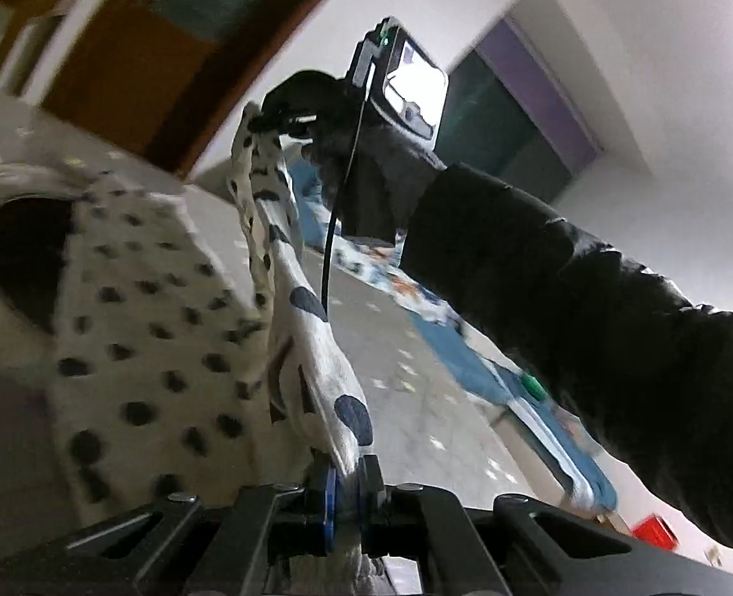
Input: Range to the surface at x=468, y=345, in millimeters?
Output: 2962mm.
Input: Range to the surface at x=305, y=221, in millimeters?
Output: 1755mm.
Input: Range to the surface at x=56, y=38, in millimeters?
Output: 1613mm.
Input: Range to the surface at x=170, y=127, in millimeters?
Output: 2265mm.
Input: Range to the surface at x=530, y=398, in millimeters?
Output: 2996mm.
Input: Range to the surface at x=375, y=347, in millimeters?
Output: 655mm.
